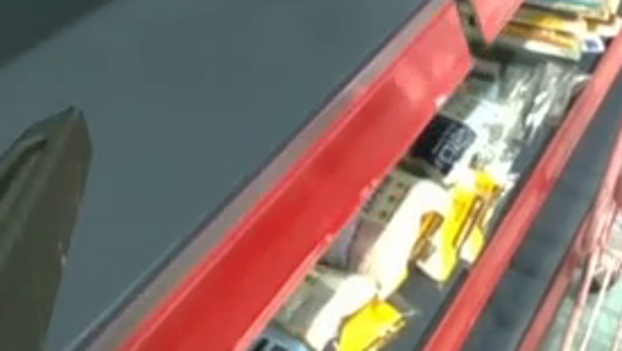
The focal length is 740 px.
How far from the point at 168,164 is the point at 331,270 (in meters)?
0.477

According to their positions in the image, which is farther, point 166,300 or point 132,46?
point 132,46

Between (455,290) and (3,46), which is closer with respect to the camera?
(3,46)

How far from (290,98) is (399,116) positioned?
57 millimetres

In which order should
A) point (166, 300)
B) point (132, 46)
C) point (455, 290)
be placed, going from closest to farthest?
point (166, 300), point (132, 46), point (455, 290)

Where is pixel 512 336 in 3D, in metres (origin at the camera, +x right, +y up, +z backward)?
(0.319, -0.259, -1.220)

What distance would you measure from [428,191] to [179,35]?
471mm

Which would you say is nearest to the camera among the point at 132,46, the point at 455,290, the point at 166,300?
the point at 166,300

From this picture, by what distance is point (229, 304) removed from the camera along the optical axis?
269mm

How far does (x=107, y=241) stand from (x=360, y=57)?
147 millimetres

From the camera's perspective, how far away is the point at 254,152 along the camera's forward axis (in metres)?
0.300

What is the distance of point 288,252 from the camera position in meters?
0.294

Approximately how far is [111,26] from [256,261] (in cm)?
16.6

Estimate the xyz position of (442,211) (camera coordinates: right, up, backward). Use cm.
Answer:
(13.4, -3.8, -79.7)

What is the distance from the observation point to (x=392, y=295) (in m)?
0.776

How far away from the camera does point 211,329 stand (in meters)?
0.263

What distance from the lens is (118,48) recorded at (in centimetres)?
36.2

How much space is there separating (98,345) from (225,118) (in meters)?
0.116

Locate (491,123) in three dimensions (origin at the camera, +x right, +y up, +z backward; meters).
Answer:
(0.199, 0.059, -0.851)

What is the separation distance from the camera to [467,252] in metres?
0.815

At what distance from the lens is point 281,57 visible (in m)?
0.351

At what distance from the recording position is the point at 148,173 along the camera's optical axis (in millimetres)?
295
